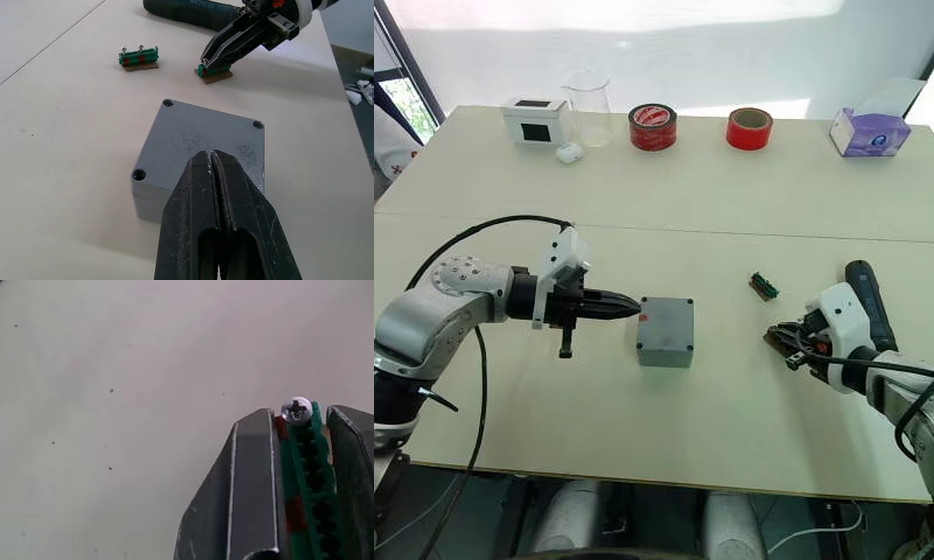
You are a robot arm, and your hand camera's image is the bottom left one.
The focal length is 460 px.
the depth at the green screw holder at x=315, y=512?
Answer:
about 0.093 meters
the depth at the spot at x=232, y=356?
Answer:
about 0.127 meters
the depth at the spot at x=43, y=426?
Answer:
about 0.129 meters
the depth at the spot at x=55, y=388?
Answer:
about 0.133 meters
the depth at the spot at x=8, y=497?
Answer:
about 0.122 meters
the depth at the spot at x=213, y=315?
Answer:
about 0.133 meters
